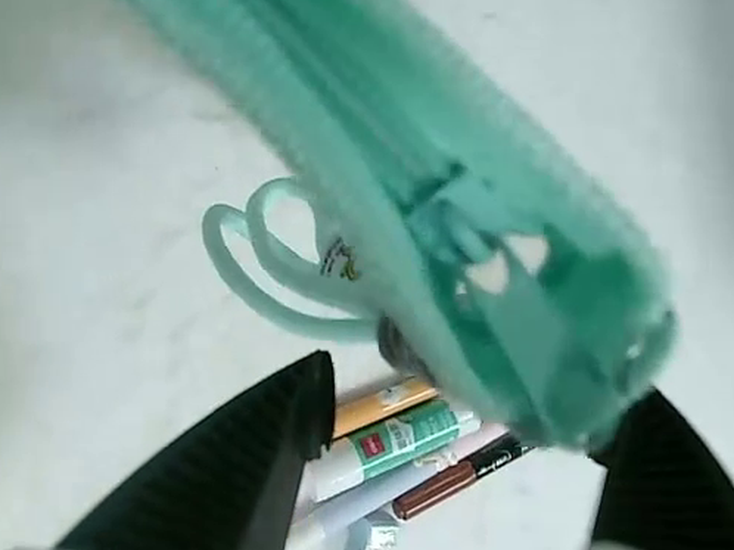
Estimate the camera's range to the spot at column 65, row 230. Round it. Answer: 23 cm
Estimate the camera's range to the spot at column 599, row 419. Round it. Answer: 11 cm
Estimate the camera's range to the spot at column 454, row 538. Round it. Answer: 32 cm
